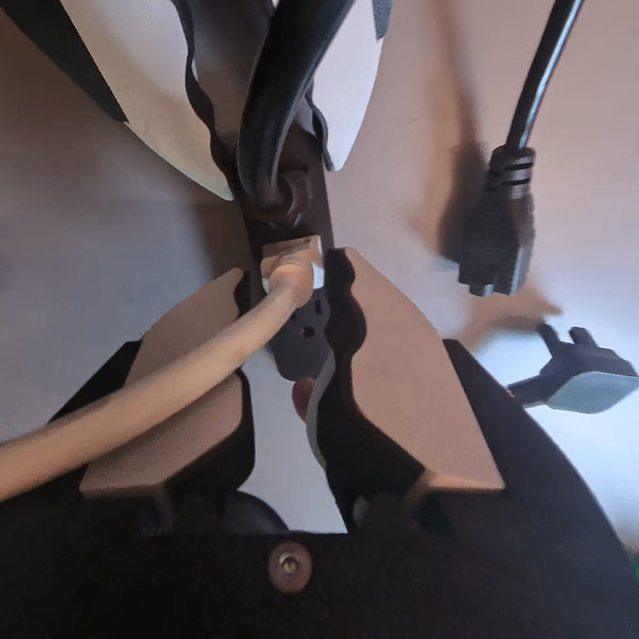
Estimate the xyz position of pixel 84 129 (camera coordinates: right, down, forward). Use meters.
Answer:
(-0.108, -0.088, 0.162)

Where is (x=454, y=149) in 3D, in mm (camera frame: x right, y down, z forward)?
(63, -81, 176)

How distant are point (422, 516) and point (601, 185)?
19.6 cm

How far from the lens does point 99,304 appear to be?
0.200 m

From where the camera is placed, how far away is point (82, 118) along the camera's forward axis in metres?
0.160

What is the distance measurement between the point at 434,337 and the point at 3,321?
228 millimetres

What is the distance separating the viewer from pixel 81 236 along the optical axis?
0.183 meters

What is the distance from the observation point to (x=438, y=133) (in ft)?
0.566

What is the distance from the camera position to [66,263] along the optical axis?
18.9 cm

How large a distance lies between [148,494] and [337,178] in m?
0.155

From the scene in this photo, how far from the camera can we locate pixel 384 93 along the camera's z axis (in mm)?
163

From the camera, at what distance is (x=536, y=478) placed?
0.069 metres

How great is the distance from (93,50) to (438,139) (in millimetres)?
141

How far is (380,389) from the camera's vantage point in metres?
0.083

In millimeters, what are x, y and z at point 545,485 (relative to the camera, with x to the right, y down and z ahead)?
(37, 27, 68)

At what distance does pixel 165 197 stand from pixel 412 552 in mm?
177

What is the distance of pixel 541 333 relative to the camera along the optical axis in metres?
0.216

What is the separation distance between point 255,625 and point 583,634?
4.0 centimetres
